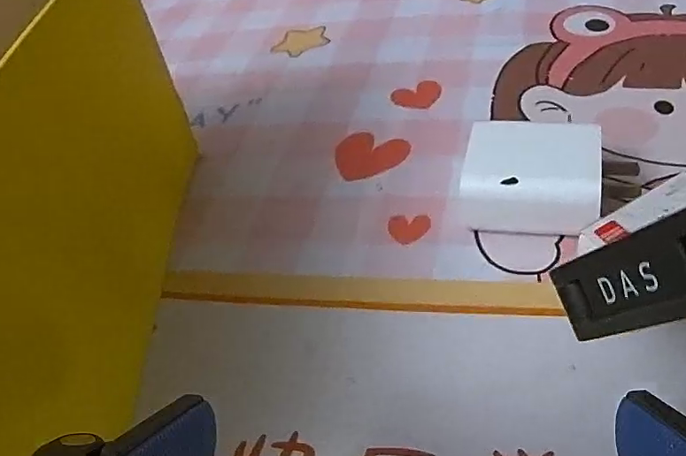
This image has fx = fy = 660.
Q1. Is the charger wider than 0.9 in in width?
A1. yes

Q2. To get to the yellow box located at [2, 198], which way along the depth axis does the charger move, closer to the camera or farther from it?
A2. closer

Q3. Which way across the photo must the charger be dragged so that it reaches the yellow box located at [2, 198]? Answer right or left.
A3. left

